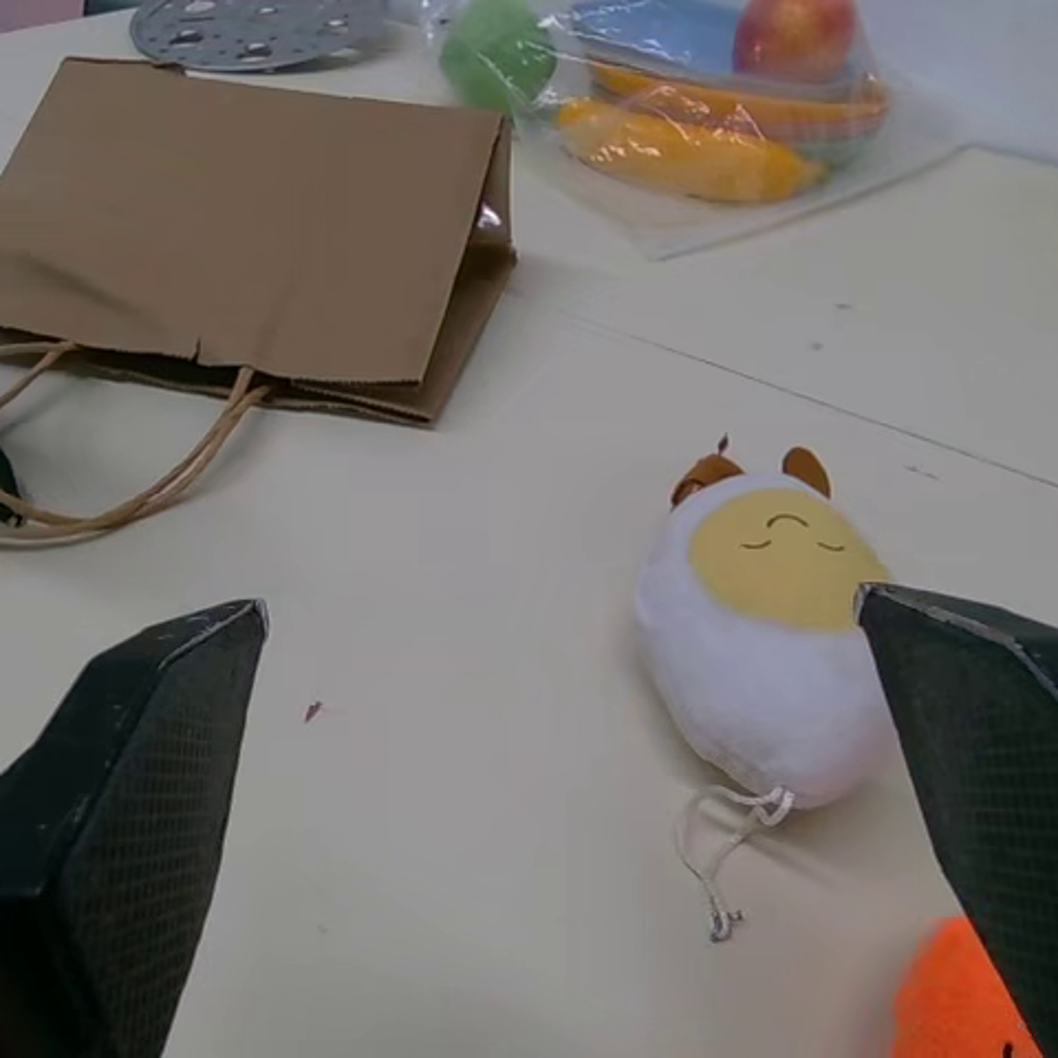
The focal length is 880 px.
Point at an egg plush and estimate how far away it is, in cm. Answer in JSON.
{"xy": [761, 666], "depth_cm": 18.7}
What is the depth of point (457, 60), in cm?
53.3
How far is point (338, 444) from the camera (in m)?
0.306
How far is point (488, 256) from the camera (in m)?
0.408
